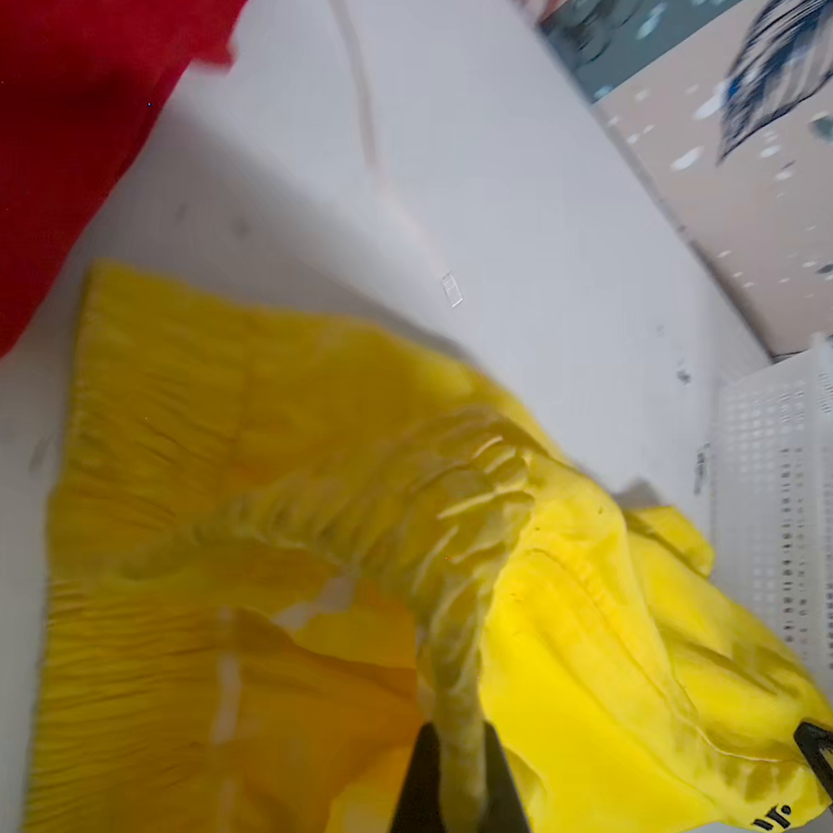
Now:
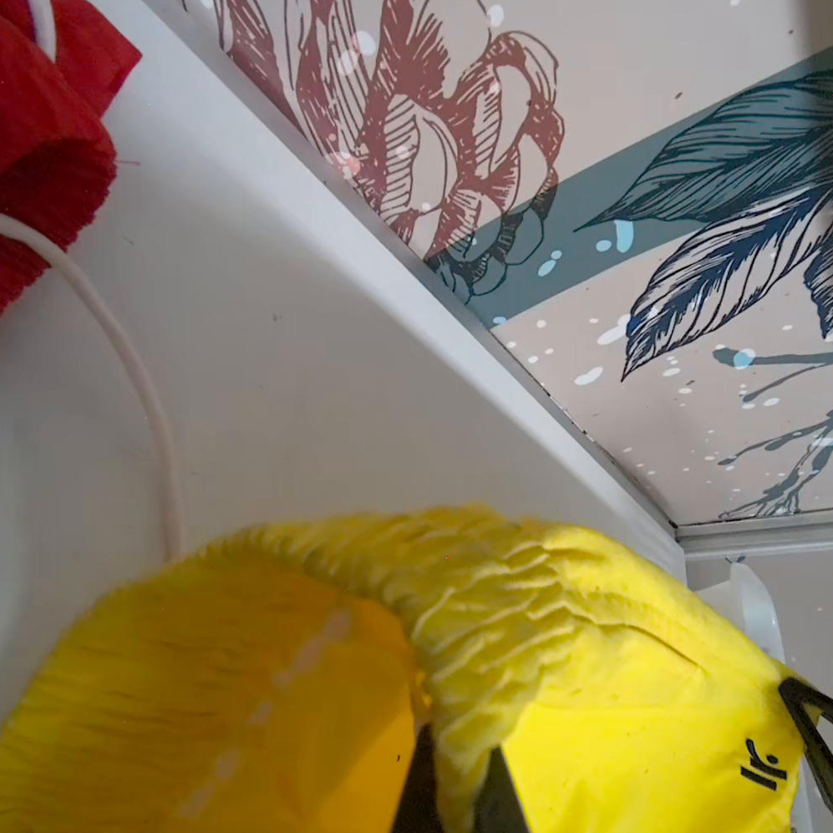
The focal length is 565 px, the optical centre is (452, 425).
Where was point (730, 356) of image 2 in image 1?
[830, 127]
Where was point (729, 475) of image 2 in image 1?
[831, 287]
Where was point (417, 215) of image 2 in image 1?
out of view
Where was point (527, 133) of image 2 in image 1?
out of view
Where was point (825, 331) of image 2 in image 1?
out of view
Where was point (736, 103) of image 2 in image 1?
out of view
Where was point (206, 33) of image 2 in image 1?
out of view
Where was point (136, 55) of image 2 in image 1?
out of view
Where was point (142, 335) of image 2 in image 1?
out of view
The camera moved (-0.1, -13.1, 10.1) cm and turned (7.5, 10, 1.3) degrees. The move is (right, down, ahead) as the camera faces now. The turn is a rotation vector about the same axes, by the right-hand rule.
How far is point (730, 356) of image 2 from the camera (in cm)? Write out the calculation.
Match in image 1: (830, 127)
Lens distortion: small, but non-square pixels can throw off triangulation
Estimated depth ≈ 49.4 cm
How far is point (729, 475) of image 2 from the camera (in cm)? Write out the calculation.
Match in image 1: (831, 287)
Lens distortion: small, but non-square pixels can throw off triangulation
Estimated depth ≈ 69.6 cm
